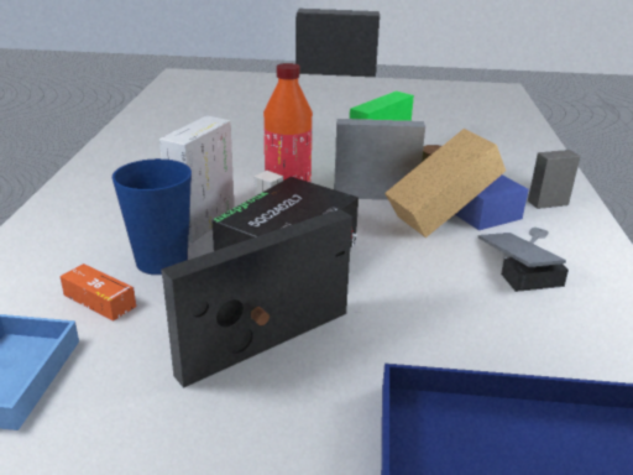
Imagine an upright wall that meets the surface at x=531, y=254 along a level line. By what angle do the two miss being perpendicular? 15 degrees.
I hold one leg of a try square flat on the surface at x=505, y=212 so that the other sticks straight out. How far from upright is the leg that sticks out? 90 degrees.
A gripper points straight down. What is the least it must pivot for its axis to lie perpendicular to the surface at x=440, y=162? 31 degrees.
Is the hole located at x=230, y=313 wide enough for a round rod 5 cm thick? No.
